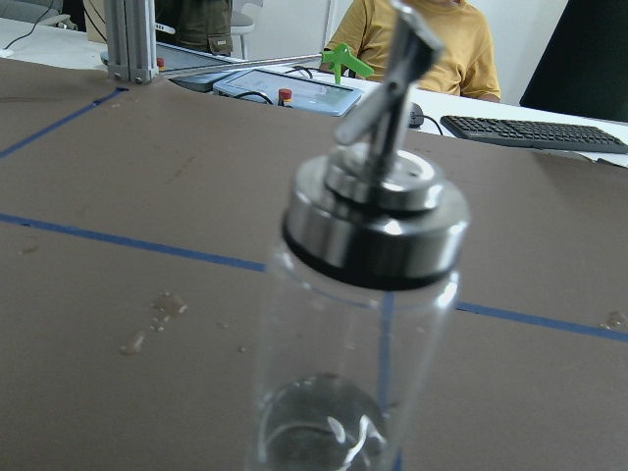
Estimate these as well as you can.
Q: Estimate how far from the lens the surface at (66,432) is. Round it. Don't use digits.
A: Twenty-three centimetres.
Q: I need to know which is nearer the camera, the surface at (110,272) or the surface at (60,91).
A: The surface at (110,272).
Q: what depth is the surface at (528,300) at
Round it. Don't use digits.
A: Thirty-seven centimetres.
Q: How much further from the camera does the surface at (103,84) appear to be than the surface at (52,171)? Round it. Don't use digits.
A: Twenty-three centimetres.
